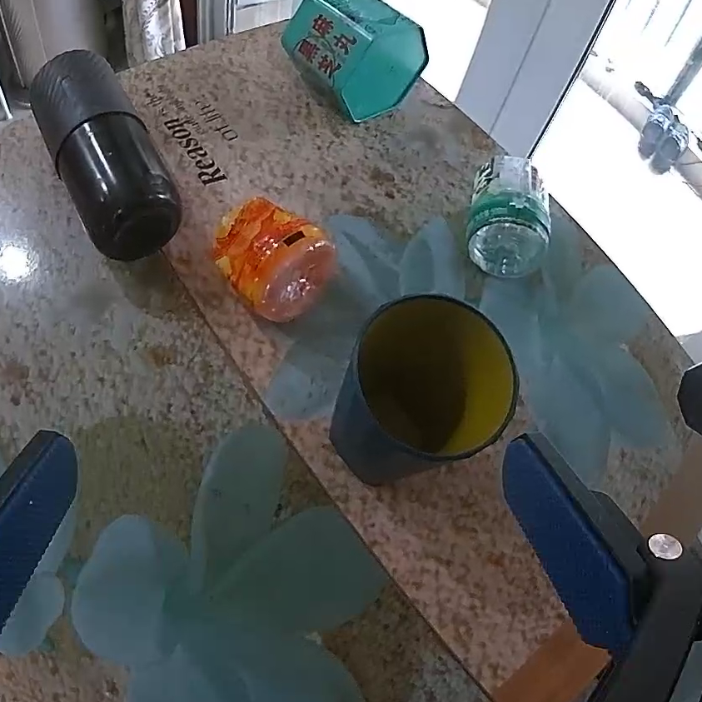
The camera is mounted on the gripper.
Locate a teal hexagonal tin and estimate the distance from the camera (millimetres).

(x=357, y=52), 378 mm

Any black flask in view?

Yes

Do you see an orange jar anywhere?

Yes

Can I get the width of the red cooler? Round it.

There isn't a red cooler in this view.

